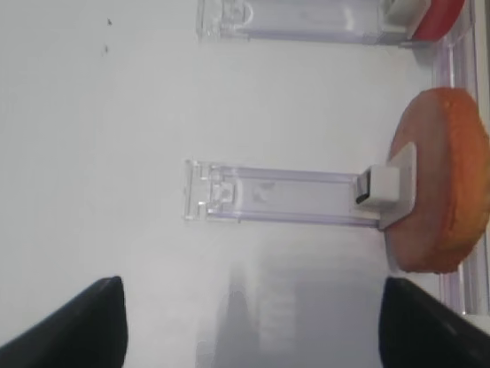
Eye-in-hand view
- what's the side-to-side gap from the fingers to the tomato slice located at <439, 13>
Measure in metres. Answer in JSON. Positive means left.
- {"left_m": -0.116}
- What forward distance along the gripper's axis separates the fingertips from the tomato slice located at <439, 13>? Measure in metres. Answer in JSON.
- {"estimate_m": 0.184}
